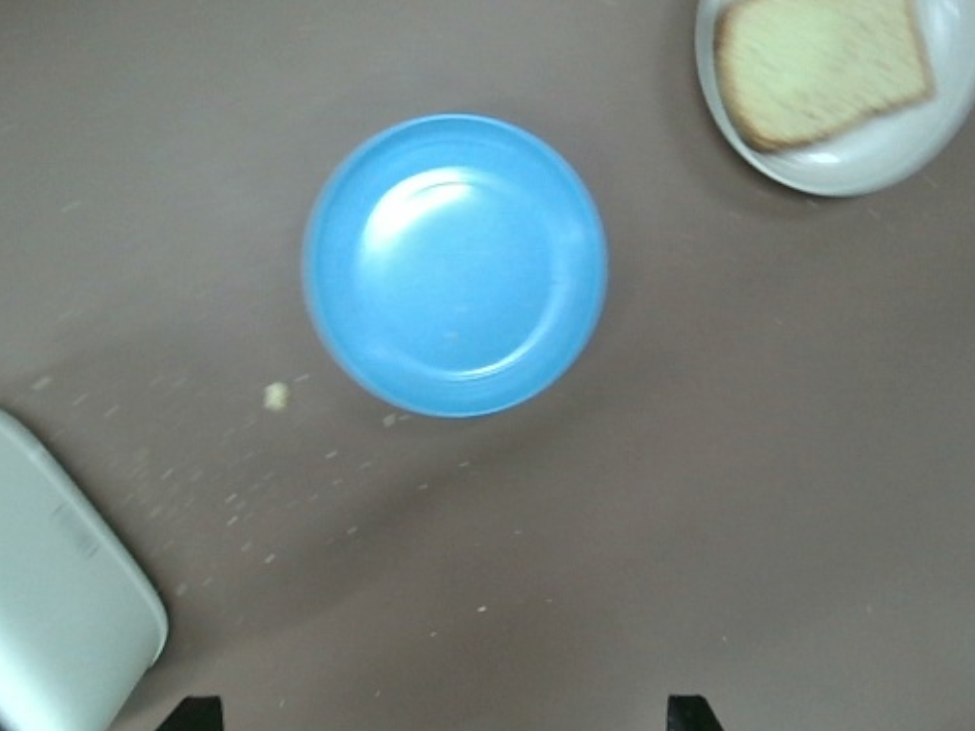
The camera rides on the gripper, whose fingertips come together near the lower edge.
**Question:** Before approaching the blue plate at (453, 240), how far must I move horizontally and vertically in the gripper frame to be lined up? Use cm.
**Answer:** 1.9 centimetres to the left, 15.9 centimetres up

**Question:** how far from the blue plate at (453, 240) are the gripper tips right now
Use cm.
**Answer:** 39.7 centimetres

